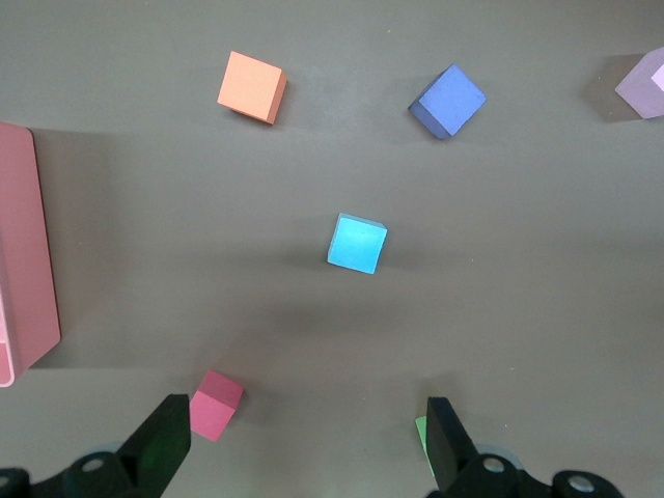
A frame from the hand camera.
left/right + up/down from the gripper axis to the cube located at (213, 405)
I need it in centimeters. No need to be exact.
left: 16 cm / down: 18 cm
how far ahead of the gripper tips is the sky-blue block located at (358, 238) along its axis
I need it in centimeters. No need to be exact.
34 cm
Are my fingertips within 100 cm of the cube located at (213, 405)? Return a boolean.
true
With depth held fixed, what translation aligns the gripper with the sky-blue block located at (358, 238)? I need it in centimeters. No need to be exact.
right: 4 cm / up: 5 cm
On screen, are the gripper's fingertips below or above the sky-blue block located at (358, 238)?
below
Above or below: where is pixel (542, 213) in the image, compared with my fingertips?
above
